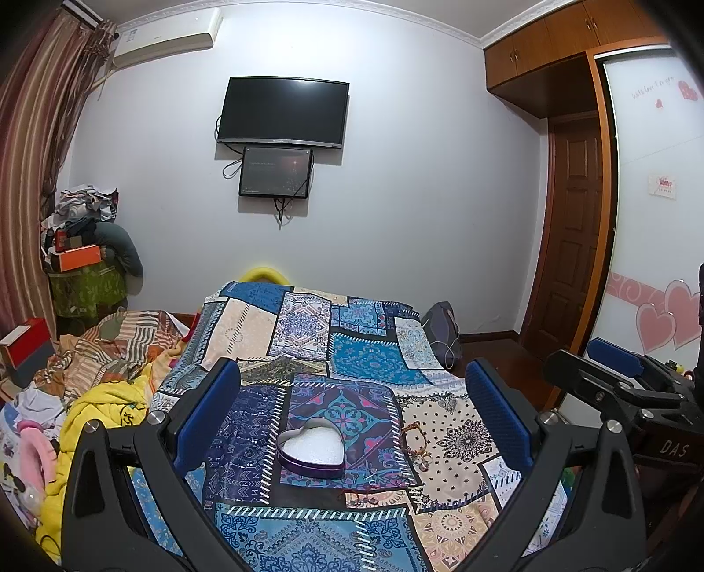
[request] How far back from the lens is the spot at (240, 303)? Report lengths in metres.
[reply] 0.80 m
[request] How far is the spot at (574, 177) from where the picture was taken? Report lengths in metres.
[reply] 1.44 m
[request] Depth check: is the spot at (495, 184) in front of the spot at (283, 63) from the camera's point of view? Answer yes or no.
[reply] no
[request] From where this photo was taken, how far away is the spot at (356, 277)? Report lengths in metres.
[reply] 1.72 m
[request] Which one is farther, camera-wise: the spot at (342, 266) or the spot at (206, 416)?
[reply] the spot at (342, 266)
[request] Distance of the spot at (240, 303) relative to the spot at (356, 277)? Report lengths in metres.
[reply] 1.00 m
